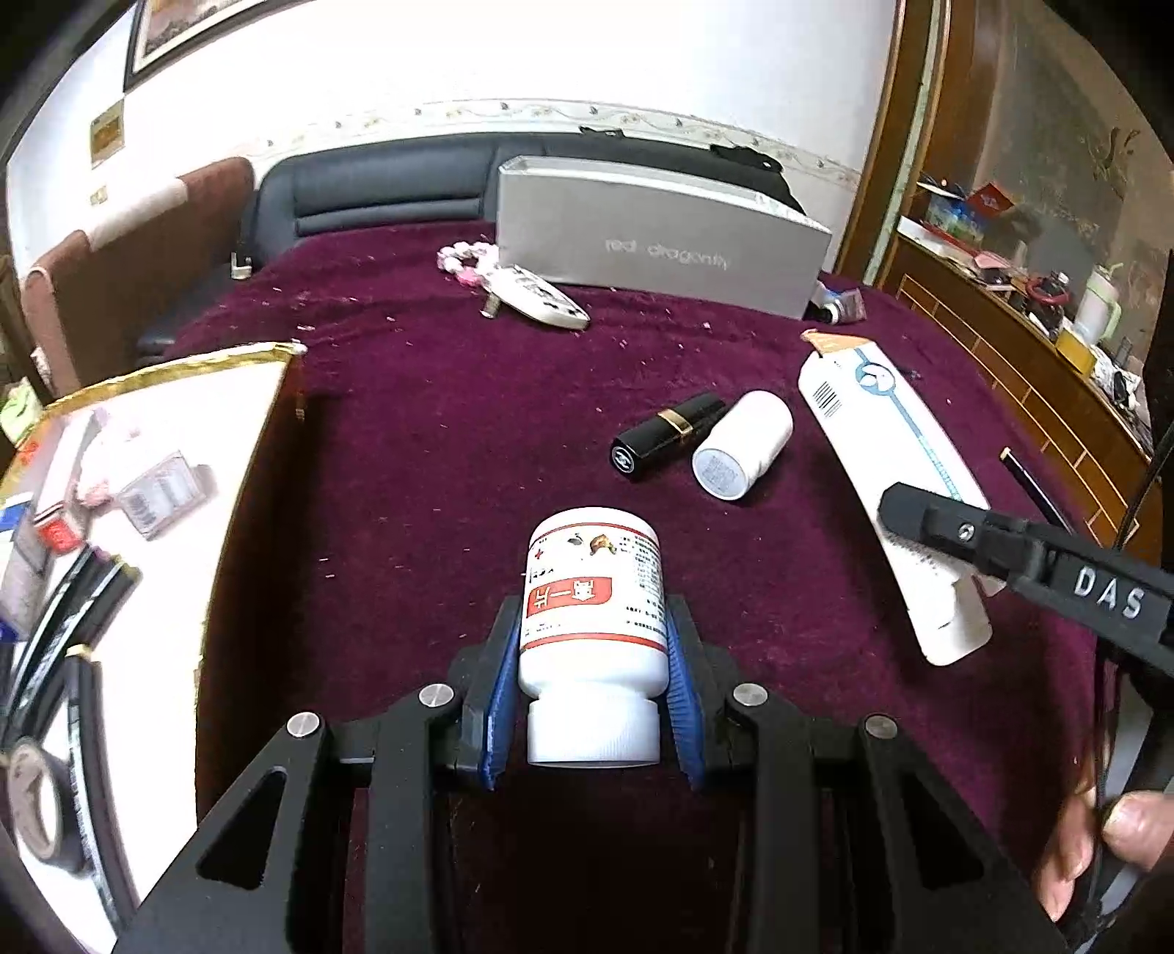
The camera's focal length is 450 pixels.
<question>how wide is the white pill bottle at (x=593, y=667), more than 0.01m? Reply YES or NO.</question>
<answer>YES</answer>
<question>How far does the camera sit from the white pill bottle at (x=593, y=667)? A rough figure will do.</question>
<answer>around 9cm</answer>
